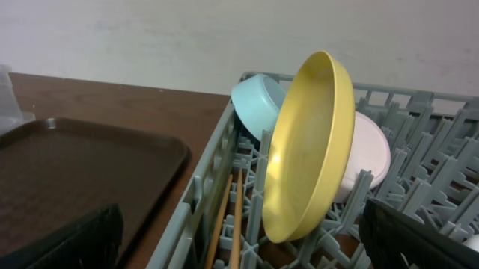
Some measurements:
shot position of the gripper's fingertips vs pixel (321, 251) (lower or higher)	higher
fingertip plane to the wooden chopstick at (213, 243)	11 cm
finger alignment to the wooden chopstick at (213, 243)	2 cm left, then 14 cm down
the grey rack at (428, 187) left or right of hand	right
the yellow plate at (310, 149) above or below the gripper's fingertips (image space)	above
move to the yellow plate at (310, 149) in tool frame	8 cm right, then 5 cm down, then 16 cm forward
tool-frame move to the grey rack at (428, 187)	19 cm right, then 8 cm down, then 12 cm forward
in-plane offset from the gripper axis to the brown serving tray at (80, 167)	23 cm left, then 12 cm down
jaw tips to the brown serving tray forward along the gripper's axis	23 cm
